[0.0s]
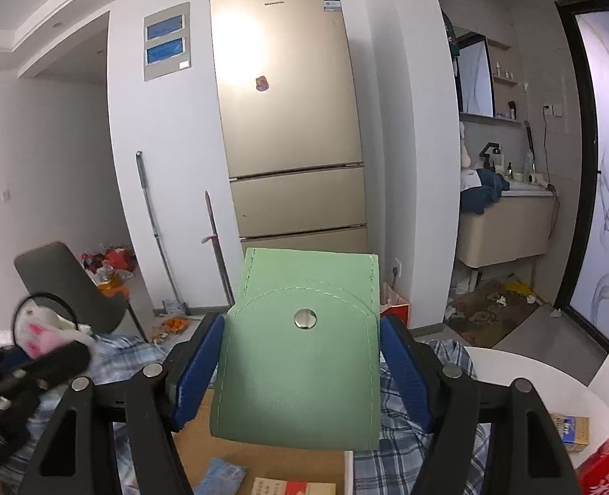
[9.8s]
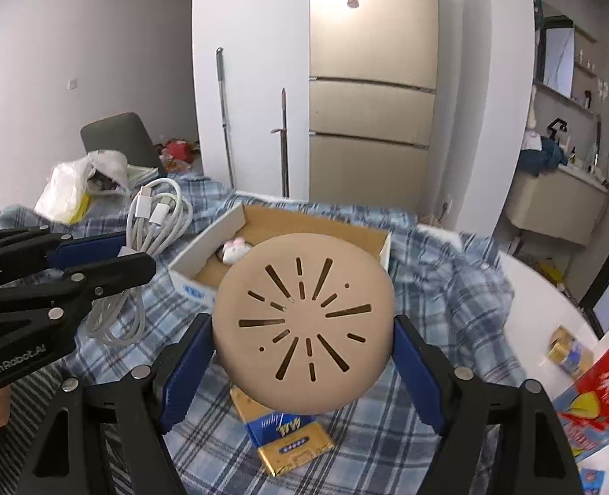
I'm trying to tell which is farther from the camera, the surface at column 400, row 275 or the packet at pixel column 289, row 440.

The farther one is the surface at column 400, row 275.

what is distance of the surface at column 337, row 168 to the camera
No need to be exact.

Looks like 1.2 m.

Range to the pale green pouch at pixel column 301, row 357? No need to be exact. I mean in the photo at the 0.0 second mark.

The depth is 0.1 m.

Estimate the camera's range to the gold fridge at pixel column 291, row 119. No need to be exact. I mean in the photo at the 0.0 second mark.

Roughly 0.9 m.

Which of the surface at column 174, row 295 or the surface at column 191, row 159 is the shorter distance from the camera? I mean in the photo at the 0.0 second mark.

The surface at column 191, row 159 sits closer.

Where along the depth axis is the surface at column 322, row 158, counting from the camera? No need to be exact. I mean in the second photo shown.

I'd estimate 1.2 m.

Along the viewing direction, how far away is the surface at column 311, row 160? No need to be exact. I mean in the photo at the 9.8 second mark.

Close to 1.2 m.

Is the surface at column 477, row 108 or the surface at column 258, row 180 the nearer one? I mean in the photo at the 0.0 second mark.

Closer: the surface at column 258, row 180

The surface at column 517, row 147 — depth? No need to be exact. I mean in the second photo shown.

Close to 0.9 m.

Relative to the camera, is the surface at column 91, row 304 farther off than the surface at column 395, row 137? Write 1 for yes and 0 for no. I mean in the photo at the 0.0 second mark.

0

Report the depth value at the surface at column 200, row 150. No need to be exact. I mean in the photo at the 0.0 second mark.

It's 1.4 m away.

